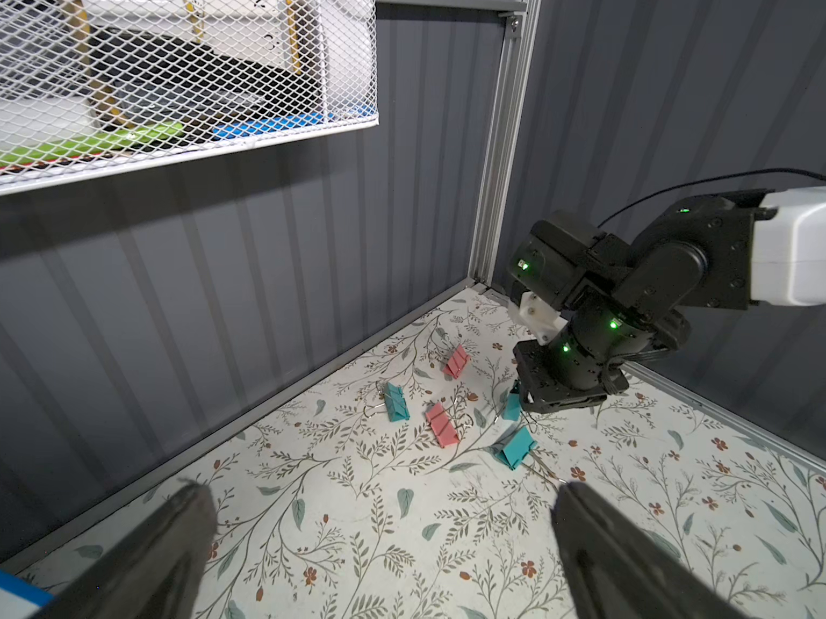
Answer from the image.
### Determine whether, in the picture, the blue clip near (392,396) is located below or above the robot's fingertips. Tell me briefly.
In the picture, the blue clip near (392,396) is above the robot's fingertips.

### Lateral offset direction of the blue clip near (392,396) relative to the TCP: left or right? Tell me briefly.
Hmm, right.

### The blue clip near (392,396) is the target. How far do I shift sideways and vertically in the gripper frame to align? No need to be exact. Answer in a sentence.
Move the gripper 1 inch right and 10 inches down.

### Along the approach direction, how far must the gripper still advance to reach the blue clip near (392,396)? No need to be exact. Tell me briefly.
Looks like 13 inches.

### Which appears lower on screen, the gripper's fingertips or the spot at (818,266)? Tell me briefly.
The gripper's fingertips are lower in the picture.

